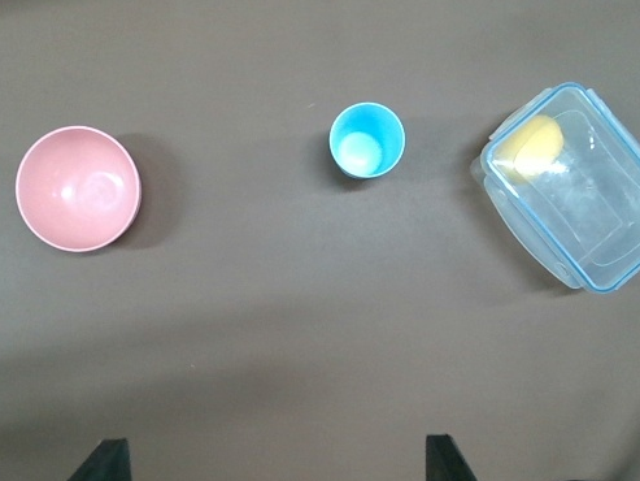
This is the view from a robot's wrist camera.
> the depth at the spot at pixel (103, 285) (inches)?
23.2 in.
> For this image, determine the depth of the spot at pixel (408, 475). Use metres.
0.590 m.
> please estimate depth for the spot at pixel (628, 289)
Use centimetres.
59.6 cm.
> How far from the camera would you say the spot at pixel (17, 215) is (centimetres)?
58.9 cm.
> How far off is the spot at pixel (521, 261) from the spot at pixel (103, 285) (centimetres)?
49.6 cm.
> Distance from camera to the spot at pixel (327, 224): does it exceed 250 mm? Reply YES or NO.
YES.
